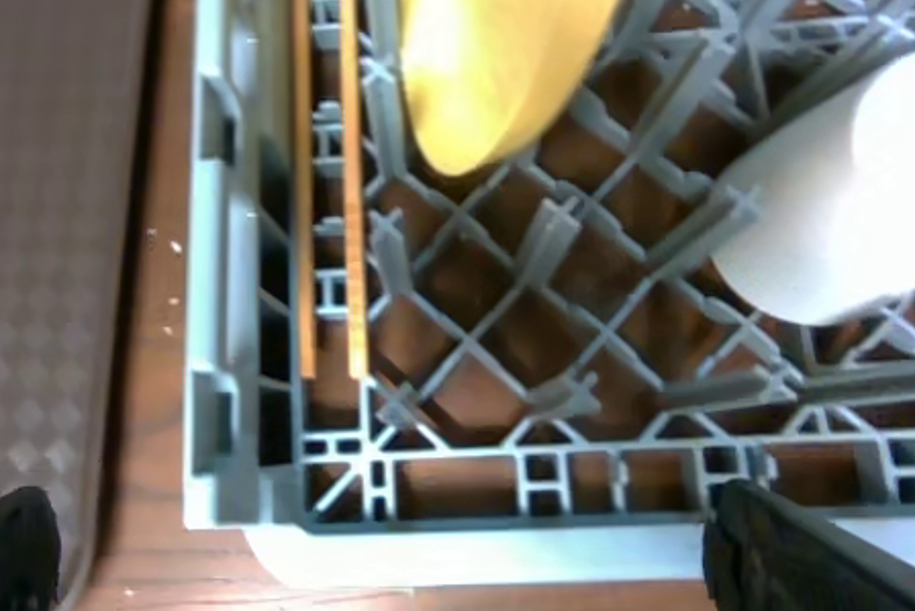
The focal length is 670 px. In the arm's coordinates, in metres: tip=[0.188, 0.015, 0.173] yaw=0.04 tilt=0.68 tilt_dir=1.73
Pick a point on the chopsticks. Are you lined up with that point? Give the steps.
Chopsticks: at (354, 213)
Going straight down, the gripper lands at: (418, 492)
Offset right in the image: about -0.024 m
Offset up in the image: about 0.114 m
Image right, in the arm's axes = (cos(yaw), sin(yaw)) = (cos(0.04), sin(0.04)) = (0.999, 0.040)
Image up, in the arm's axes = (-sin(yaw), cos(yaw)) = (-0.040, 0.999)
Move = offset right * image right + offset up * image up = -0.024 * (0.999, 0.040) + 0.114 * (-0.040, 0.999) = (-0.029, 0.113) m
Target = tip + move = (0.188, 0.015) + (-0.029, 0.113) = (0.159, 0.128) m
Distance to move = sqrt((-0.029)^2 + 0.113^2) = 0.117 m
Lined up (within 0.02 m)? 0.117 >= 0.02, so no
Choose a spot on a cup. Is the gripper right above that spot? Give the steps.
Cup: at (869, 193)
Going straight down, the gripper lands at: (418, 492)
Offset right in the image: about 0.128 m
Offset up in the image: about 0.084 m
Image right, in the arm's axes = (cos(yaw), sin(yaw)) = (cos(0.04), sin(0.04)) = (0.999, 0.040)
Image up, in the arm's axes = (-sin(yaw), cos(yaw)) = (-0.040, 0.999)
Move = offset right * image right + offset up * image up = 0.128 * (0.999, 0.040) + 0.084 * (-0.040, 0.999) = (0.125, 0.089) m
Target = tip + move = (0.188, 0.015) + (0.125, 0.089) = (0.313, 0.104) m
Distance to move = sqrt(0.125^2 + 0.089^2) = 0.153 m
Lined up (within 0.02 m)? 0.153 >= 0.02, so no
